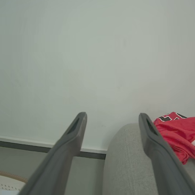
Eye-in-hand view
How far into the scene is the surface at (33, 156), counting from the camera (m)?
0.695
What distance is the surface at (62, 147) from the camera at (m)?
0.077
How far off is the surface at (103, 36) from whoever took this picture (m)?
0.499
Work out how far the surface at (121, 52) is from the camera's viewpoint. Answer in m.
0.511
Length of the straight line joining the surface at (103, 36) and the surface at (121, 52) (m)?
0.086
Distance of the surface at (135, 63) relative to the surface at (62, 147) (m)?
0.502
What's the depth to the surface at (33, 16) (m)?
0.499
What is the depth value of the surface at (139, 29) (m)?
0.477
